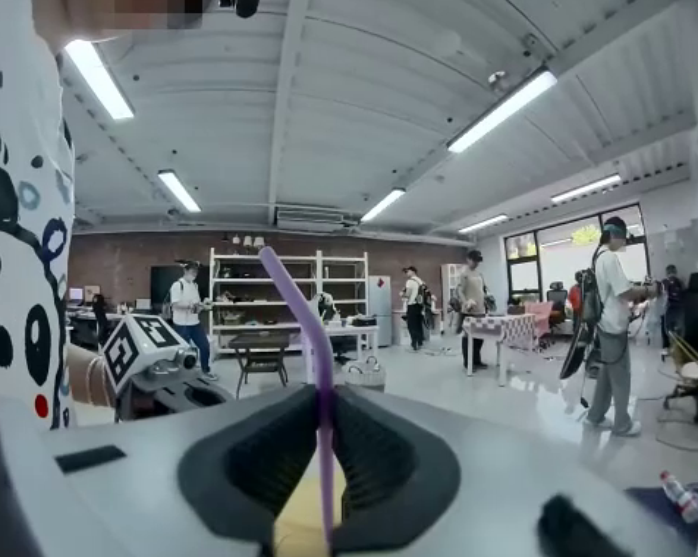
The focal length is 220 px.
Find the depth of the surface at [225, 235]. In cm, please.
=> 396.6 cm
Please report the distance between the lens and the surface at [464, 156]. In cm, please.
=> 269.6 cm
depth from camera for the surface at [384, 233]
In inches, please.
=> 196.2 in
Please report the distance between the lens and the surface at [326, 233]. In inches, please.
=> 192.1 in
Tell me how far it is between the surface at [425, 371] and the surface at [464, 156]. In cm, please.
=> 309.8 cm
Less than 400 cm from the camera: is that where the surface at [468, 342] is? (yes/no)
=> yes
